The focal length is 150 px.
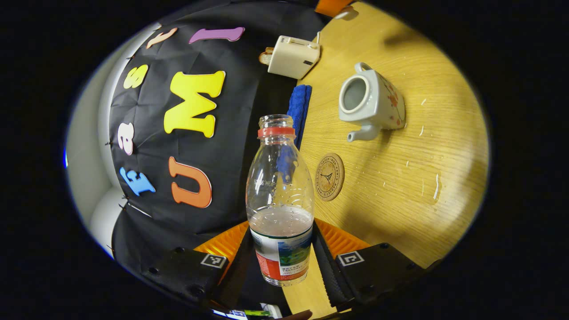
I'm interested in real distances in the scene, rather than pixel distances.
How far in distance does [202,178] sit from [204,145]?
18.7 centimetres

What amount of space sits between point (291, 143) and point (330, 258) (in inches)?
3.69

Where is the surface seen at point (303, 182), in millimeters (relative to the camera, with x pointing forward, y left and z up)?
(99, -14, -16)

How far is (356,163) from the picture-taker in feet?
0.606

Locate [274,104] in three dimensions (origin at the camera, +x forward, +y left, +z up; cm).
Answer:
(59.2, 4.1, 30.3)

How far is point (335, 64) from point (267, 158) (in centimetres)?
35.0

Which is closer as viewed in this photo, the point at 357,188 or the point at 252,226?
the point at 252,226

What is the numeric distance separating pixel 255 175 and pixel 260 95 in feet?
1.925

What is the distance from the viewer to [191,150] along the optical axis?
0.579m

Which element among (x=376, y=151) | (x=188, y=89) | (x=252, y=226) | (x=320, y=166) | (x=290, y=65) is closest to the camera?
(x=252, y=226)

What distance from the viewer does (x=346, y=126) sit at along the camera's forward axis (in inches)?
8.73

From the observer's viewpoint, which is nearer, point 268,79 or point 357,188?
point 357,188

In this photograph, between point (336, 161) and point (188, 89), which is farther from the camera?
point (188, 89)

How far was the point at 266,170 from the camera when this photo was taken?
9.5 centimetres

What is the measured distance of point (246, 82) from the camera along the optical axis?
532 mm

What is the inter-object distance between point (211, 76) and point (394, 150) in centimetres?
73.9

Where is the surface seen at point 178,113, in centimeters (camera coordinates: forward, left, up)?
(50.5, 50.6, 27.3)

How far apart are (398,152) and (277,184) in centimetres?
13.5

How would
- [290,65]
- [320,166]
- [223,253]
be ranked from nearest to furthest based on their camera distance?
[223,253]
[320,166]
[290,65]

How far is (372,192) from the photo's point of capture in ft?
0.478

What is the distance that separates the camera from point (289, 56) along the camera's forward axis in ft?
1.031

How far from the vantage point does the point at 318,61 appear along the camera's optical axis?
34.8 cm

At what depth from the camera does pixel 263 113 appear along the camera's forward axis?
0.591m
